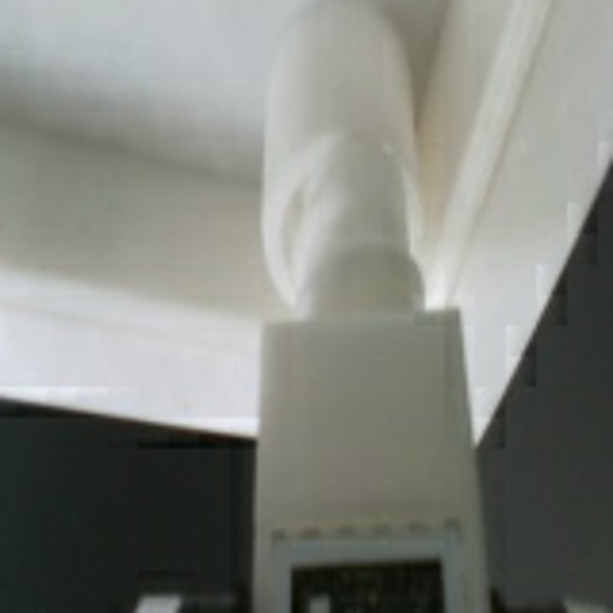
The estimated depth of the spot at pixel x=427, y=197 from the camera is 133 millimeters.
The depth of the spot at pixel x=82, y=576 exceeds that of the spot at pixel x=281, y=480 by 178 millimeters.
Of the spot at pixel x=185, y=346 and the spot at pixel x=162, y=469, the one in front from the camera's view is the spot at pixel x=185, y=346.
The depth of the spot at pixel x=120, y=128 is 144 millimeters.
